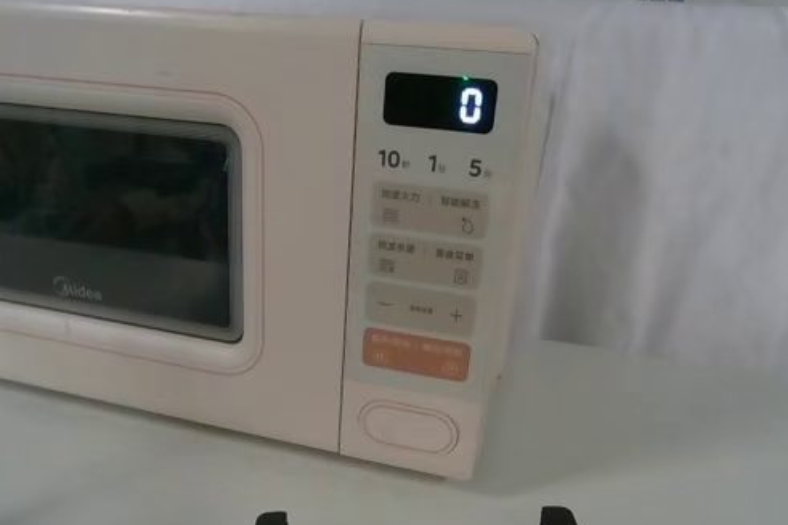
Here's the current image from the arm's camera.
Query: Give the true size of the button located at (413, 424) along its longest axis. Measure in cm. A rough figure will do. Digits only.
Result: 6
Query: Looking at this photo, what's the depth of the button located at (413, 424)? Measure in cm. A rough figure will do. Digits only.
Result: 36
